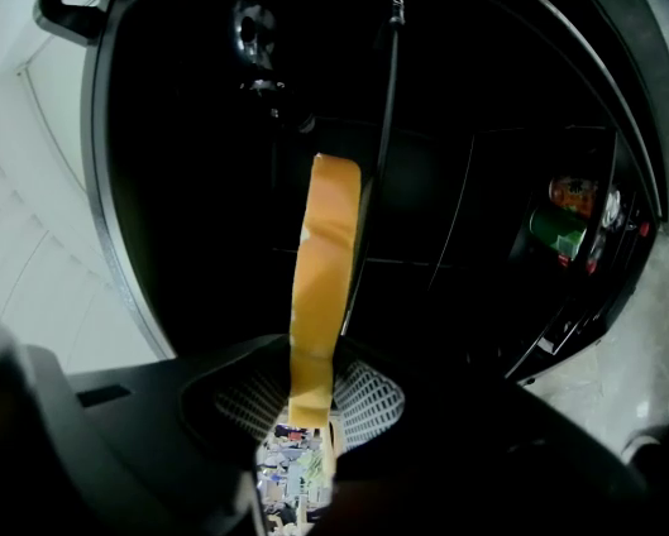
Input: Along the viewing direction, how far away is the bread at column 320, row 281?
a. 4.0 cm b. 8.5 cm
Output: b. 8.5 cm
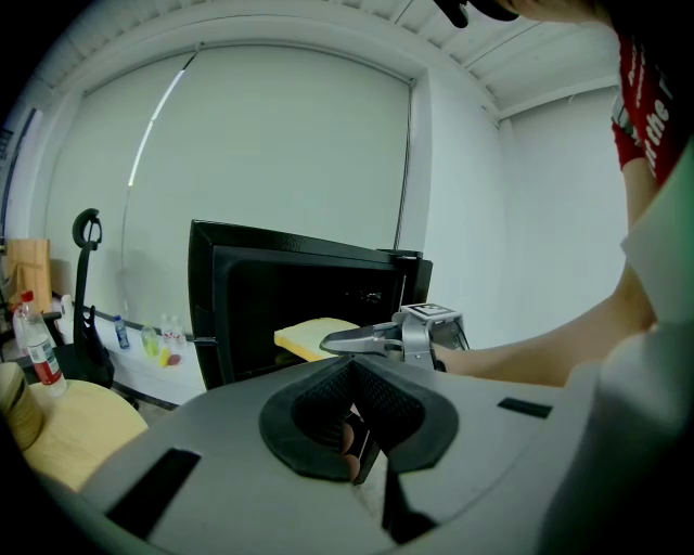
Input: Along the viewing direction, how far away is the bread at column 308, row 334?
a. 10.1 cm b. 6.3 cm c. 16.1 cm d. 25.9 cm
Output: d. 25.9 cm
